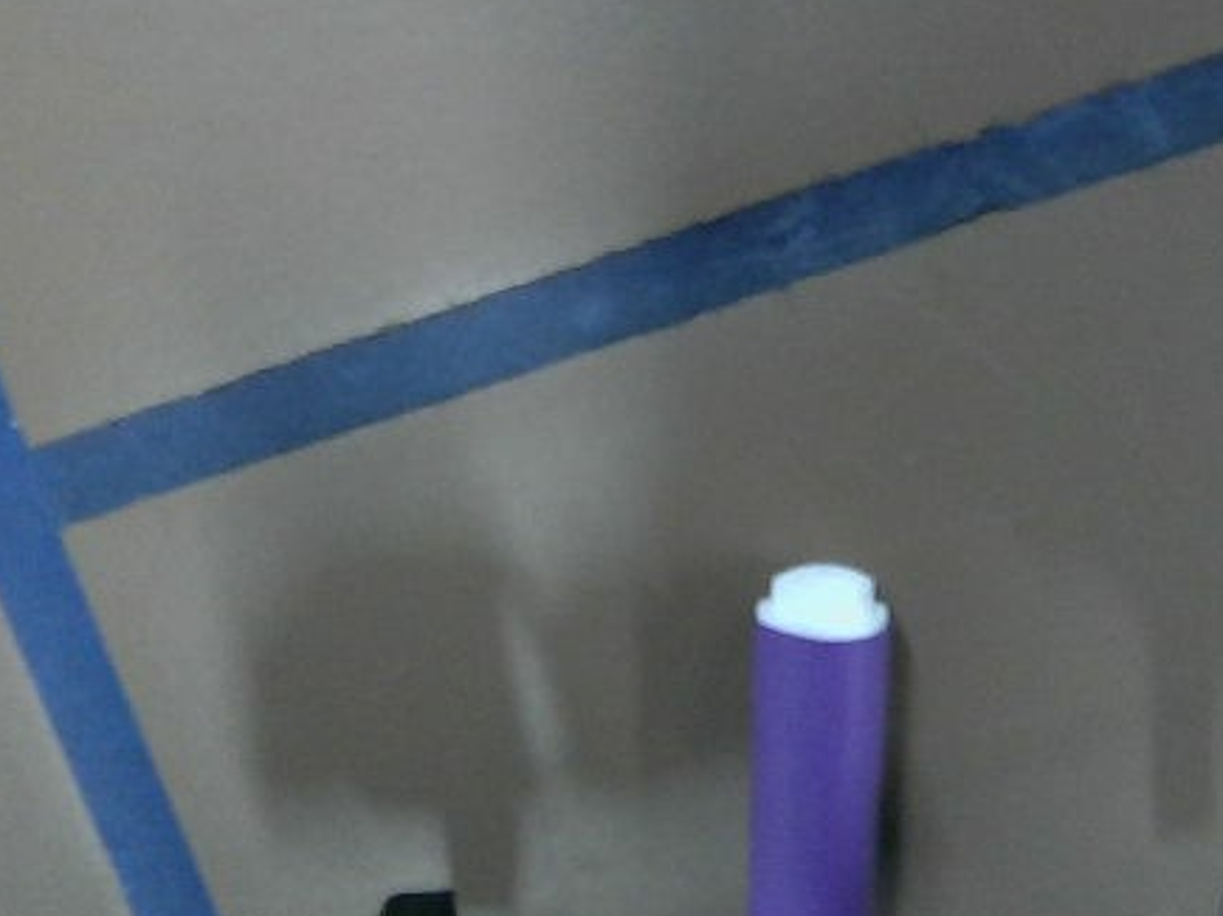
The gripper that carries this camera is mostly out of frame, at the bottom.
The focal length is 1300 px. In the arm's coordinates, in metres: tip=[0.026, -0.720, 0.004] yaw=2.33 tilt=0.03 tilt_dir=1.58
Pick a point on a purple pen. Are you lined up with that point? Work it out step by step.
Purple pen: at (824, 621)
Where the gripper would land: (845, 911)
Error right in the picture: about -0.002 m
Error up in the picture: about 0.038 m
Picture right, in the arm's axes = (cos(yaw), sin(yaw)) = (cos(2.33), sin(2.33)) = (-0.688, 0.725)
Picture up, in the arm's axes = (-sin(yaw), cos(yaw)) = (-0.725, -0.688)
Move = error right * picture right + error up * picture up = -0.002 * (-0.688, 0.725) + 0.038 * (-0.725, -0.688) = (-0.026, -0.028) m
Target = tip + move = (0.026, -0.720) + (-0.026, -0.028) = (0.000, -0.748) m
Distance to move = sqrt((-0.026)^2 + (-0.028)^2) = 0.038 m
Lined up (within 0.02 m)? 0.038 >= 0.02, so no
